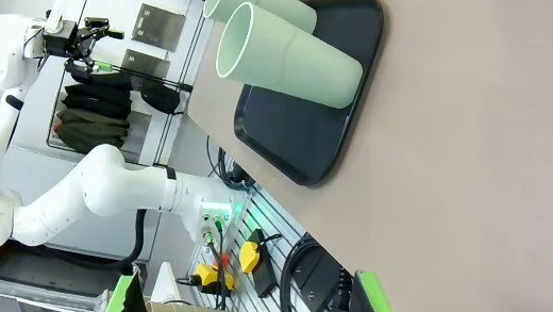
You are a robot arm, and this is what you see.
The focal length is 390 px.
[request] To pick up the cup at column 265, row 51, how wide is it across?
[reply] I'd estimate 72 millimeters.
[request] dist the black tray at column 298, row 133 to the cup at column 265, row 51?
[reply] Just about 195 millimeters.
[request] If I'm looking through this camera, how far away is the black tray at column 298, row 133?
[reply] 546 millimeters or so.
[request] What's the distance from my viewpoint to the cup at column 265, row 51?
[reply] It's roughly 371 millimeters from the lens.
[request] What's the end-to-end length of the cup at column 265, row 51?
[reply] Around 171 millimeters, longest side.
